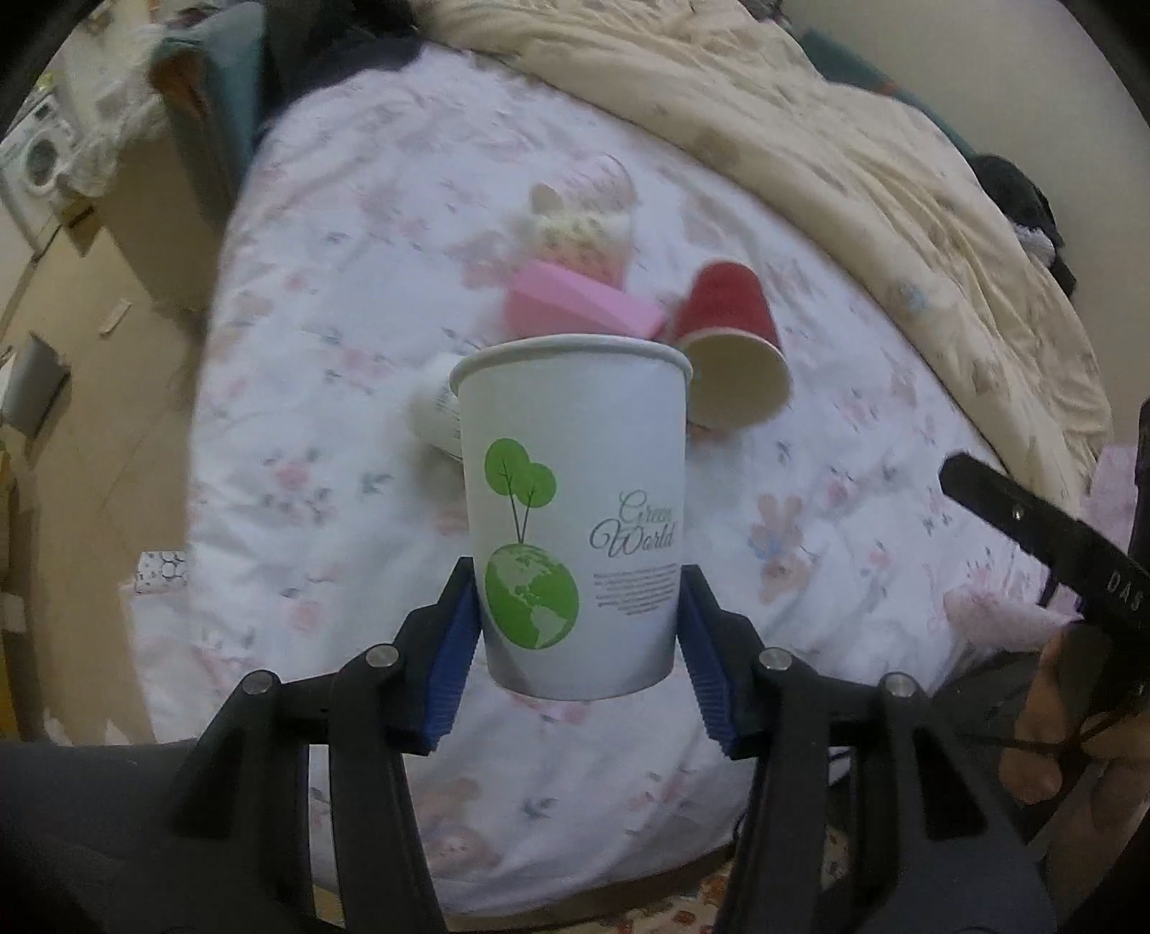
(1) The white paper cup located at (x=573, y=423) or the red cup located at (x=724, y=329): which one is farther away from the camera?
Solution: The red cup.
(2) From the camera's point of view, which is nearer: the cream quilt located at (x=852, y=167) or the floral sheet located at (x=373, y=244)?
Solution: The floral sheet.
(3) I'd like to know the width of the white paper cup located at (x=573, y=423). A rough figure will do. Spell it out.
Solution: Five centimetres.
